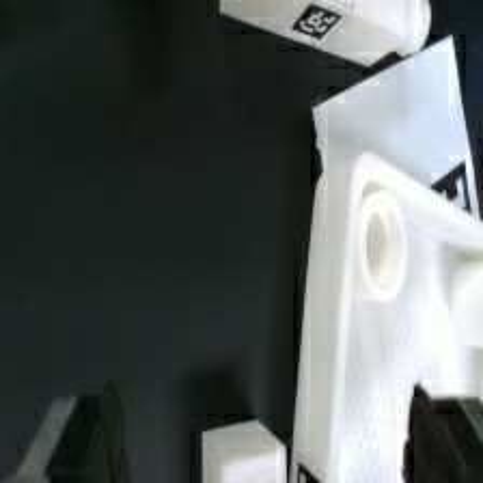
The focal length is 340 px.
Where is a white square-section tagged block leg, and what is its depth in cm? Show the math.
Position in the image: (244, 451)
Endpoints: (203, 451), (285, 451)
Size in the image = 285 - 203 = 82 px
True size ≈ 3.9 cm
Distance = focal length * true size / size in the image = 340 * 3.9 / 82 = 16.2 cm
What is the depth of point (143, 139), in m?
0.16
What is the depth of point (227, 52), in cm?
17.9
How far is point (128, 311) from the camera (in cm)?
15.6
